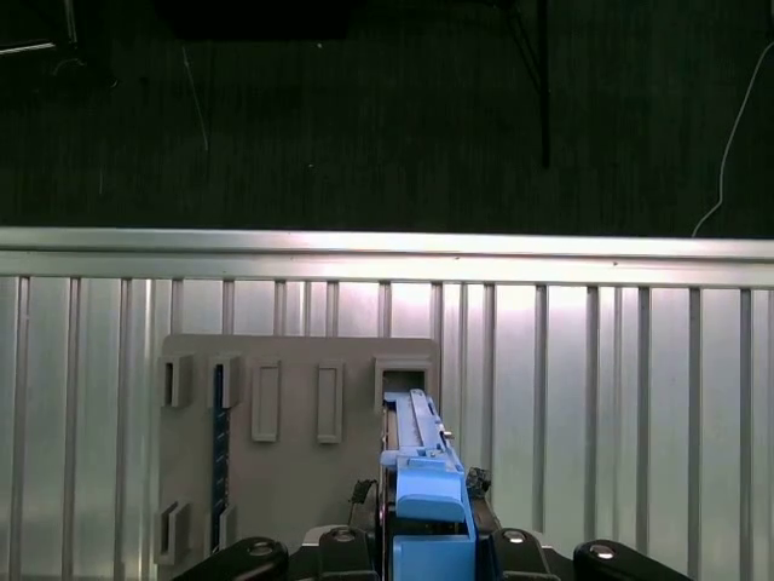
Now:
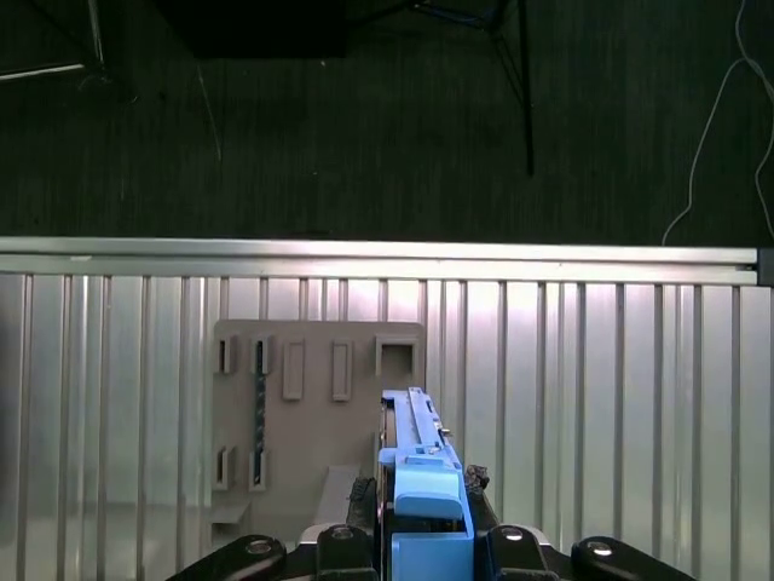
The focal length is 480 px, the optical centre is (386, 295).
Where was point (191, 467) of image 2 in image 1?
[133, 528]
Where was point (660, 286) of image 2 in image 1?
[749, 290]
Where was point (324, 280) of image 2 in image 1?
[307, 282]
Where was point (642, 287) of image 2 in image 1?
[724, 291]
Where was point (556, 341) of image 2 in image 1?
[612, 361]
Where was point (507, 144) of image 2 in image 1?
[521, 133]
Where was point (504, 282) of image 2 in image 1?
[544, 286]
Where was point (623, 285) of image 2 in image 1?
[698, 289]
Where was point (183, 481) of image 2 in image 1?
[122, 545]
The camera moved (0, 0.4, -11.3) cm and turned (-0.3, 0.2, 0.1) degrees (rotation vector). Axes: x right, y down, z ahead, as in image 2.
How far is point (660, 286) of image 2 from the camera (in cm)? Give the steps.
In image 1: (749, 290)
Lens distortion: small
With the camera's turn undone = (749, 290) rotated by (0.3, -0.2, -0.1) degrees = (746, 287)
Shift in x = 746 - 660 = 86 px
Pixels from centre = 746 - 386 = 360 px
Depth = (focal length × move right - pixels from centre × move ahead) / shift = (480 × 0 - 360 × (-11.3)) / 86 = (0 - (-4068)) / 86 = 4068 / 86 = 47.3 cm
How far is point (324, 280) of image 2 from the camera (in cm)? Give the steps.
In image 1: (307, 282)
Lens distortion: small
With the camera's turn undone = (307, 282) rotated by (0.3, -0.2, -0.1) degrees = (305, 280)
Shift in x = 305 - 324 = -19 px
Pixels from centre = 305 - 386 = -81 px
Depth = (focal length × move right - pixels from centre × move ahead) / shift = (480 × 0 - (-81) × (-11.3)) / (-19) = (0 - 915.3) / (-19) = -915.3 / (-19) = 48.2 cm
